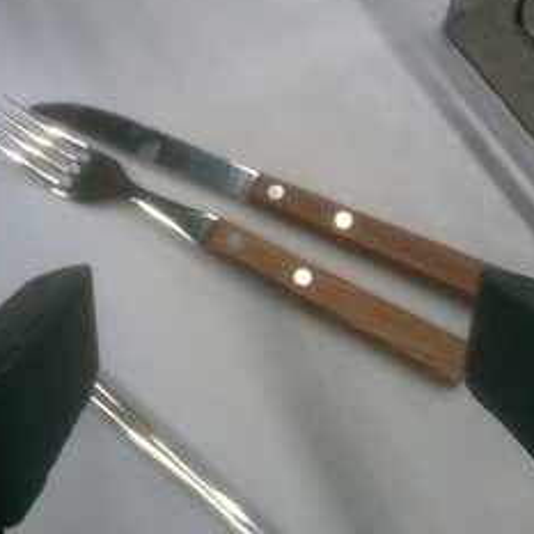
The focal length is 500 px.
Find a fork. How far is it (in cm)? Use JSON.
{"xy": [76, 170], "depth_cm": 20.7}
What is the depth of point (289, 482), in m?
0.163
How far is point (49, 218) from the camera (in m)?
0.201
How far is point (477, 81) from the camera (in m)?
0.210
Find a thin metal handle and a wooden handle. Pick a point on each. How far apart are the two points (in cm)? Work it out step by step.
Thin metal handle: at (108, 402), depth ≈ 17.5 cm
Wooden handle: at (413, 340), depth ≈ 16.5 cm
Offset in the image plane ≈ 10.6 cm
Depth offset = 17.5 - 16.5 = 1.0 cm
Straight-line distance = √(offset in the image plane² + depth offset²) = √(10.6² + 1.0²) = 10.6 cm
